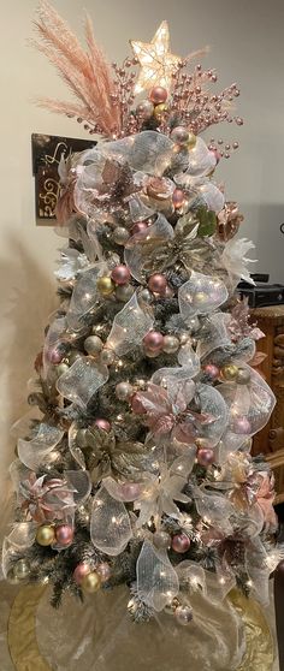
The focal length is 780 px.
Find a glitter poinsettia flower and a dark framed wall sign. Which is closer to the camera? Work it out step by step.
Glitter poinsettia flower: at (170, 411), depth: about 260.9 cm
Dark framed wall sign: at (49, 171), depth: about 349.1 cm
Compare the depths: 260.9 < 349.1
Answer: glitter poinsettia flower
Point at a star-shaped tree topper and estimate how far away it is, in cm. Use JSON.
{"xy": [155, 60], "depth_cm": 276.4}
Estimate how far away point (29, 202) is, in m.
3.488
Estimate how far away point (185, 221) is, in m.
2.673
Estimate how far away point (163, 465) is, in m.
2.733
